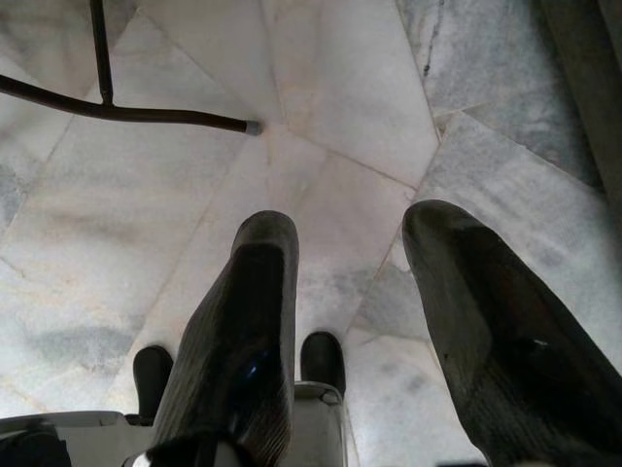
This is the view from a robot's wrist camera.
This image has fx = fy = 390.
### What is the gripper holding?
The gripper isn't holding anything.

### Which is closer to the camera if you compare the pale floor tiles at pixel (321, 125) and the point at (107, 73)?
The point at (107, 73).

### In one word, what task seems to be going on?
Moving

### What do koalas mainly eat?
Eucalyptus leaves

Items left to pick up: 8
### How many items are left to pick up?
There are 8 items left to pick up.

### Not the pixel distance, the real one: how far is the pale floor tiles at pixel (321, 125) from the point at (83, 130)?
About 44.5 cm.

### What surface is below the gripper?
A pale marble-look tiled floor.

